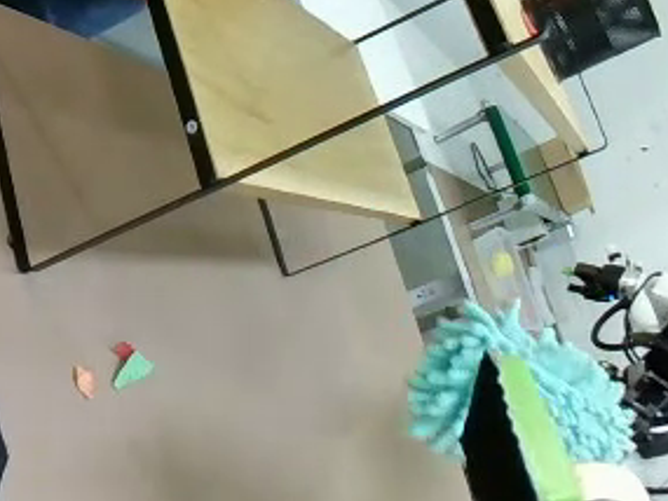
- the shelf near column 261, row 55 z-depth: 0.614 metres
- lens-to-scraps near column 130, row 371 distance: 0.601 metres
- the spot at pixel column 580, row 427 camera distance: 0.582 metres
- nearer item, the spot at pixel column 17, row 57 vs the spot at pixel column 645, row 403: The spot at pixel column 17, row 57
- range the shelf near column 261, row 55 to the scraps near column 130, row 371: 0.254 metres
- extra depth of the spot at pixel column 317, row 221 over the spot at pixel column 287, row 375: 0.228 metres
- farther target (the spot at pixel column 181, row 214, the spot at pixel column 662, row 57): The spot at pixel column 662, row 57
